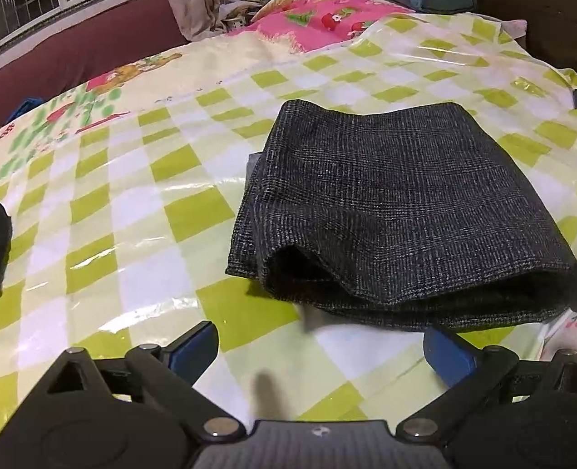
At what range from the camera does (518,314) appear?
0.163 meters

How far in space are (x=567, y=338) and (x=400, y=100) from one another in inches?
15.19

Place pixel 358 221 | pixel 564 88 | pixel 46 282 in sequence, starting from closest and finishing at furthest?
pixel 358 221 → pixel 46 282 → pixel 564 88

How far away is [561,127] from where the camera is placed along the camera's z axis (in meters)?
0.329

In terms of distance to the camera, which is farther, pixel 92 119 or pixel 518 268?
pixel 92 119

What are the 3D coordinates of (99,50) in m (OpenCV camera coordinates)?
(-1.101, -1.046, 1.494)

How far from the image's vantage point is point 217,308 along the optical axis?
21.4 cm

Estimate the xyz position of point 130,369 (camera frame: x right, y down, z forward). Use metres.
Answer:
(-0.047, 0.038, 0.085)

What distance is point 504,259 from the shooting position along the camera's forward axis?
0.497ft

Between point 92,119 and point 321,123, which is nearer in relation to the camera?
point 321,123

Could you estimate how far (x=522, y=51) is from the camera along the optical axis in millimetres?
540

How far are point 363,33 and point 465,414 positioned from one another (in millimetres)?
750

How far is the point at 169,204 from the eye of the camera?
30.2 centimetres

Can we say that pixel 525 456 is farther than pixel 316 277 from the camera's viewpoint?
No

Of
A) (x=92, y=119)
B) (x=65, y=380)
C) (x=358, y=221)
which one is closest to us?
(x=65, y=380)

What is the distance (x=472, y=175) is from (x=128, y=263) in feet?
0.918

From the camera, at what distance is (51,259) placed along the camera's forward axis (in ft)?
0.884

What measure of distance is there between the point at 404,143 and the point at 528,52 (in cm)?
70.6

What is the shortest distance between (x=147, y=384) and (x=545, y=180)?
34.0 cm

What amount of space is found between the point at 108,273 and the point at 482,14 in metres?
0.905

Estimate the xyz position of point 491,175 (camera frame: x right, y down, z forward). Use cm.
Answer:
(15.3, -4.7, 22.2)

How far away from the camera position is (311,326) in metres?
0.199

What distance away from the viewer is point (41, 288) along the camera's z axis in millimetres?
241
